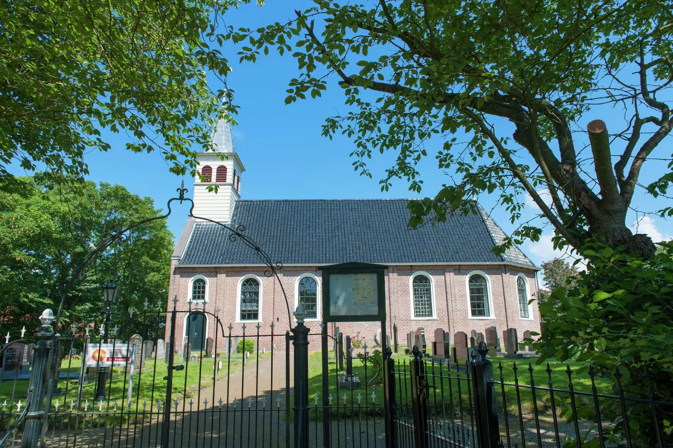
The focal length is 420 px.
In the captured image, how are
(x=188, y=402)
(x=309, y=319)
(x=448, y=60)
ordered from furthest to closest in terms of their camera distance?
1. (x=309, y=319)
2. (x=188, y=402)
3. (x=448, y=60)

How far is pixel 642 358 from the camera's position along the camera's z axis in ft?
7.55

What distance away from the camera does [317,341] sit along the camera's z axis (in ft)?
73.4

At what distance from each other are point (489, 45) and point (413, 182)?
245 centimetres

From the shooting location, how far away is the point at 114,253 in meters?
29.9

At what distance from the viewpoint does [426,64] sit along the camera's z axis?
5.75 m

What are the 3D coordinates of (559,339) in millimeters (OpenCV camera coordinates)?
(1497, 774, 2811)

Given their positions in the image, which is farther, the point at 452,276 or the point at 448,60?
the point at 452,276

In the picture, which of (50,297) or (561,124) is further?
(50,297)

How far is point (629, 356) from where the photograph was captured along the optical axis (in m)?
2.37

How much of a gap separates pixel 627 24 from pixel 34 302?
31207 mm

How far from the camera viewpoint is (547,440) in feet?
20.7

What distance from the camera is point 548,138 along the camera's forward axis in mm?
7297

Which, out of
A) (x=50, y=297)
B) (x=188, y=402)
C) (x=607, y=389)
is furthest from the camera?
(x=50, y=297)

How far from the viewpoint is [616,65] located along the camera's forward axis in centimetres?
623

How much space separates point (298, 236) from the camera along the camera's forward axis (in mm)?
24797

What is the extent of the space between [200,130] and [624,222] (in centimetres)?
748

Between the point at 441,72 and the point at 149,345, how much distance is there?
66.5ft

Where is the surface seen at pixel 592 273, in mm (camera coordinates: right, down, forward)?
(2056, 395, 3361)

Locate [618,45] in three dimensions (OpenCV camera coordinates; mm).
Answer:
(4028, -2557, 5980)

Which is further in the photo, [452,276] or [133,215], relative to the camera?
[133,215]

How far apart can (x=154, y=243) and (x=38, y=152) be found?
24.5 metres

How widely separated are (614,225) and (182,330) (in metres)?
21.9
